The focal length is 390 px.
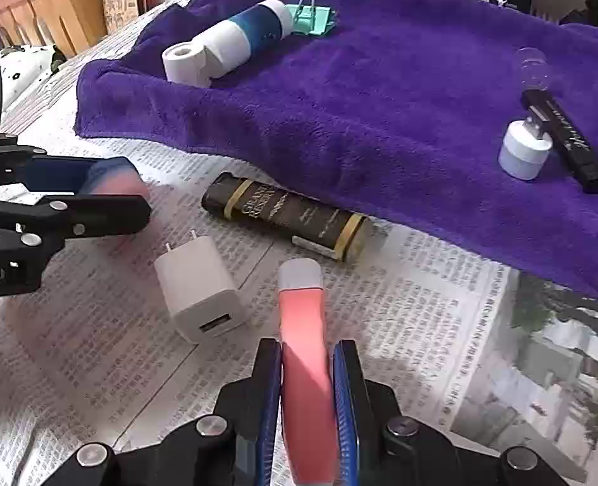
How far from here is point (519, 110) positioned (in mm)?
202

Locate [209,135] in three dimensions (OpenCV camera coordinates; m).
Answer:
(-0.048, -0.058, 0.200)

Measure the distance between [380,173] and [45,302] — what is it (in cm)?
16.9

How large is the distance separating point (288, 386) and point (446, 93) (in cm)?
19.5

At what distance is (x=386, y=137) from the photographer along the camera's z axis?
14.7 cm

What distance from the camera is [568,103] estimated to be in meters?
0.203

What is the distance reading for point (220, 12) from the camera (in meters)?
0.285

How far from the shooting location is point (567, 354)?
0.395ft

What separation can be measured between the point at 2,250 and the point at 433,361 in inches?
5.97

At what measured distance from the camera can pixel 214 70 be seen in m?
0.244

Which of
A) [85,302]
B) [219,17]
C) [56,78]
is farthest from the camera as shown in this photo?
[56,78]

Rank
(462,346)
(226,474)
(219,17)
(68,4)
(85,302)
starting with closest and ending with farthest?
(226,474) → (462,346) → (85,302) → (219,17) → (68,4)

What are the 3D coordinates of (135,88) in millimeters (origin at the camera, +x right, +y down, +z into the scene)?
(-101, -95, 211)

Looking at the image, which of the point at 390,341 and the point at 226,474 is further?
the point at 390,341

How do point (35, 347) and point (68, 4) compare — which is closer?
point (35, 347)

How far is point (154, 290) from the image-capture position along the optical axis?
0.534 feet

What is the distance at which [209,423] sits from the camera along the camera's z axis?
7.7 cm

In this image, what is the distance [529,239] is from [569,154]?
7.7 cm

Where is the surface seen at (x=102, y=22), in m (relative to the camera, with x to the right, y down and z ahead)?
(-0.464, -0.521, 0.725)

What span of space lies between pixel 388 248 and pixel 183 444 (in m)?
0.117

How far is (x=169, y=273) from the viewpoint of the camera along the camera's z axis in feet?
0.453

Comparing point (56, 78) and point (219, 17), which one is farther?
point (56, 78)

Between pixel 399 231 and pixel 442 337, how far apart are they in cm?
5.1
